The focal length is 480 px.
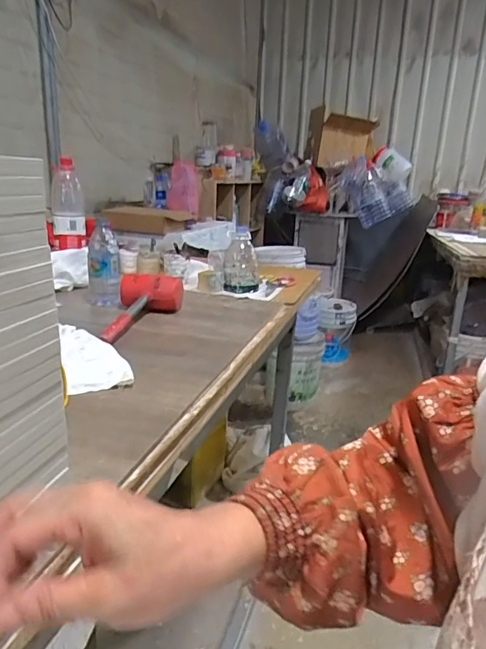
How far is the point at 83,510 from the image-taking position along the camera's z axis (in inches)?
8.81

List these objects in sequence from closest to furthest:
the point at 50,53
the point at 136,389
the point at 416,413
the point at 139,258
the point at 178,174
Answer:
the point at 416,413 → the point at 136,389 → the point at 139,258 → the point at 50,53 → the point at 178,174

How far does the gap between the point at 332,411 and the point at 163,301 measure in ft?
5.34

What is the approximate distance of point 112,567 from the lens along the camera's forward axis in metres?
0.22

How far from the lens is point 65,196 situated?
1332 mm

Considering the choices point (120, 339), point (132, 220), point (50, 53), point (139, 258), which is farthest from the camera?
point (132, 220)

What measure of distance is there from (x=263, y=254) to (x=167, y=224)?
68.5cm

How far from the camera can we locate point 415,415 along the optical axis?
30.3 cm

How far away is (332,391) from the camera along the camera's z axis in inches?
101.04

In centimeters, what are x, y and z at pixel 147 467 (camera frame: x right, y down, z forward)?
(-10.5, 15.7, 52.2)

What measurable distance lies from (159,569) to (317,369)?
2.22m

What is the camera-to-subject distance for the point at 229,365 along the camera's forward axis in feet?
2.57

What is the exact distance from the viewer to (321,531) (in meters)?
0.27

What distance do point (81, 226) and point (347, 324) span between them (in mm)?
1925

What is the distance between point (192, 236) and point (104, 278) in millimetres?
1174

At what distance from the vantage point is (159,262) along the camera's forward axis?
137.3cm

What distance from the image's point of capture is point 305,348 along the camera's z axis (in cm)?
227.4

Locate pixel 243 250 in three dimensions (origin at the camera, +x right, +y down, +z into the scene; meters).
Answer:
(0.001, -0.196, 1.256)

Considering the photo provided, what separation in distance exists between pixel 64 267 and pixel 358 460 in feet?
3.30

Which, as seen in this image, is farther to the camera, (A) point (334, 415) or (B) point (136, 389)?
(A) point (334, 415)

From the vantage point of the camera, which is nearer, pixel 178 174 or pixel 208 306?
pixel 208 306

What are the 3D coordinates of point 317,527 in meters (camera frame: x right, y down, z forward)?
(0.042, 0.115, 0.272)
